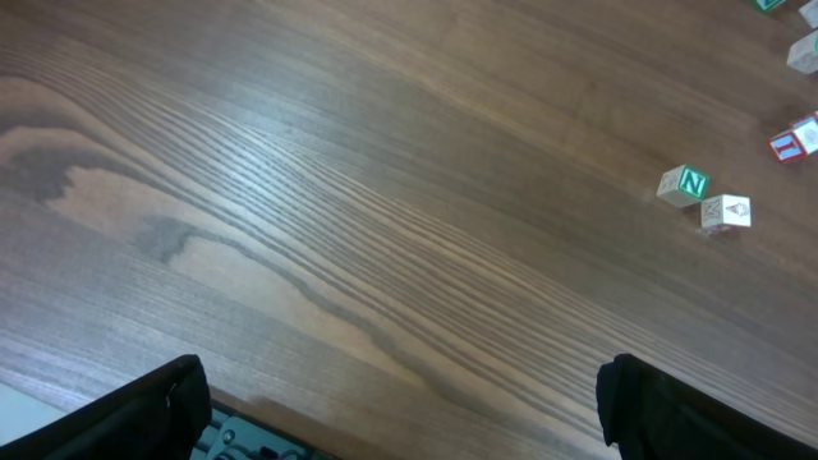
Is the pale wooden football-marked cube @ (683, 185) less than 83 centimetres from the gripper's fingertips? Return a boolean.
true
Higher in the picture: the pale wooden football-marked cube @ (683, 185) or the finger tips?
the pale wooden football-marked cube @ (683, 185)
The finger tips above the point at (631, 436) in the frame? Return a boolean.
true
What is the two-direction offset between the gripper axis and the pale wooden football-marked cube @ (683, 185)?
right 27.1 centimetres, down 6.8 centimetres
